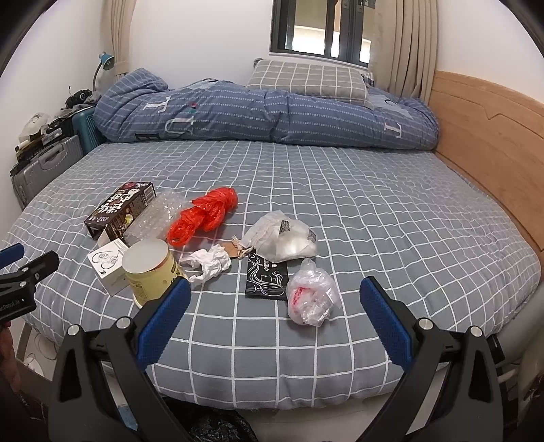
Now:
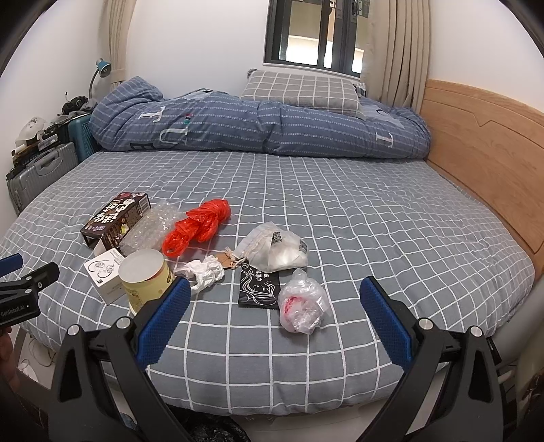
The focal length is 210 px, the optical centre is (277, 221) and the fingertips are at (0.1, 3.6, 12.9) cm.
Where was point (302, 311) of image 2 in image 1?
[311, 303]
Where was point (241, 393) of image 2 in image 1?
[246, 387]
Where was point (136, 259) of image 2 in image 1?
[140, 250]
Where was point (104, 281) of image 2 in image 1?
[108, 272]
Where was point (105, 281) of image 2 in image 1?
[109, 272]
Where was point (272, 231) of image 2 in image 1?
[280, 219]
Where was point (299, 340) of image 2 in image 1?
[307, 332]
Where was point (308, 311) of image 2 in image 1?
[317, 303]
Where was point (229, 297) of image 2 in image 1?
[235, 288]
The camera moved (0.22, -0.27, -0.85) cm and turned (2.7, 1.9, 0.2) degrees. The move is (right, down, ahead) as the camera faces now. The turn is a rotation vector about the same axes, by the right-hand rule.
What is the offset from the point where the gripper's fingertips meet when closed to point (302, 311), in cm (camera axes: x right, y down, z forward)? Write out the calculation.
Match in image 1: (311, 303)
Lens distortion: small
With the camera's turn undone = (311, 303) rotated by (-2.7, -1.9, -0.2) degrees = (305, 314)
Shift in x = 305 - 302 = 3 px, too small to triangulate
Estimated depth ≈ 21.2 cm
Right of the camera ≈ 2.8 cm
Down from the camera ≈ 9.8 cm
Offset = (right, down, depth) - fingertips = (2.8, 9.8, 21.2) - (0.1, 3.6, 12.9) = (2.7, 6.2, 8.3) cm
Would closing now pinch that exact spot? no
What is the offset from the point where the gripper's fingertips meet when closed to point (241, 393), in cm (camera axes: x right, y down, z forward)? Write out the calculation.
Match in image 1: (246, 387)
Lens distortion: too large to triangulate
Estimated depth ≈ 17.1 cm
Right of the camera ≈ -4.0 cm
Down from the camera ≈ 18.9 cm
Offset = (right, down, depth) - fingertips = (-4.0, 18.9, 17.1) - (0.1, 3.6, 12.9) = (-4.1, 15.3, 4.2) cm
Would closing now pinch that exact spot? no
